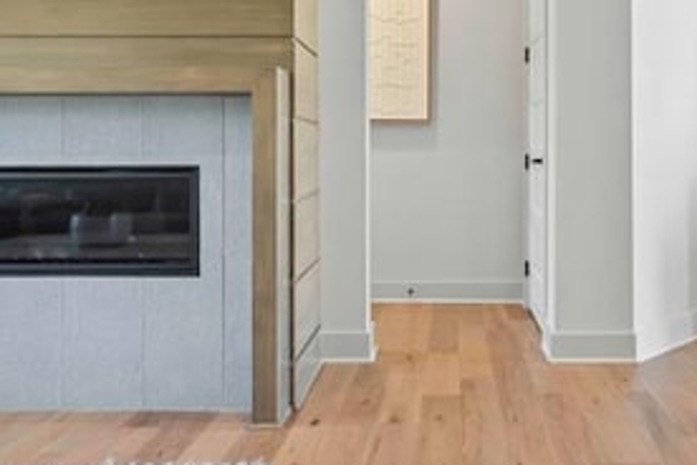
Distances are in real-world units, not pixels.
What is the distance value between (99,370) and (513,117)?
283 cm

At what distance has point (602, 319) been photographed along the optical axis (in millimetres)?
3934

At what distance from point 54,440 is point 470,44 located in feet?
10.5

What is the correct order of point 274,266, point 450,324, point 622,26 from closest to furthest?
point 274,266
point 622,26
point 450,324

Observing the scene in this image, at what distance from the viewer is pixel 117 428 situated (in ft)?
10.6

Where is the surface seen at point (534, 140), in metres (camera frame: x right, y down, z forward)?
(0.90, -0.45, 4.71)

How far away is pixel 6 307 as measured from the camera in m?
3.43

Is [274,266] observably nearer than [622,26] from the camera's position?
Yes

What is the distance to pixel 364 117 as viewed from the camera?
3984mm

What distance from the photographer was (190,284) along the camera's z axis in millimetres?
3357

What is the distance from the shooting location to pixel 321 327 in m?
4.05

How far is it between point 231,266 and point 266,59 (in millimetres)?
693

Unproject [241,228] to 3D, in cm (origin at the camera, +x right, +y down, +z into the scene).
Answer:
(-35, -2, 332)

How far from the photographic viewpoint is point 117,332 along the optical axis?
134 inches

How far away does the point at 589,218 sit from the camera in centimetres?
391

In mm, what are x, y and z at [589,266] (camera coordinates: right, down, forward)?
(977, 139, 3924)

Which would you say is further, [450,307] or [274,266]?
[450,307]

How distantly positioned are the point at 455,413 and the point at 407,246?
7.50 ft

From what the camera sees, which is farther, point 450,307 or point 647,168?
point 450,307

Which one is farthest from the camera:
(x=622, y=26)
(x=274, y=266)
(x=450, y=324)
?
(x=450, y=324)

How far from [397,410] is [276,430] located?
16.6 inches

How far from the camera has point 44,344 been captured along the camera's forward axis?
343cm

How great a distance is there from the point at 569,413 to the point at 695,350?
122 cm
